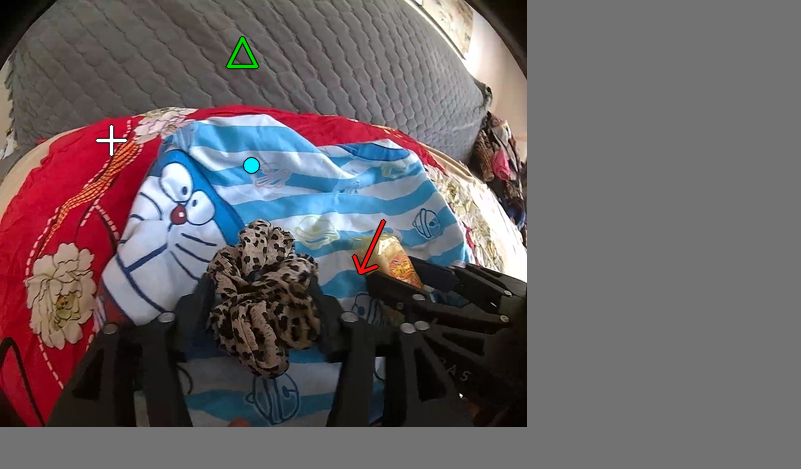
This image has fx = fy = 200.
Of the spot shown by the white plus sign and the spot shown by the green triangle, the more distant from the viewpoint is the spot shown by the green triangle.
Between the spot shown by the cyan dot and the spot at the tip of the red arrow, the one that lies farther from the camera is the spot shown by the cyan dot.
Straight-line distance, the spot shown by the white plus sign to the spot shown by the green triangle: 11.8 inches.
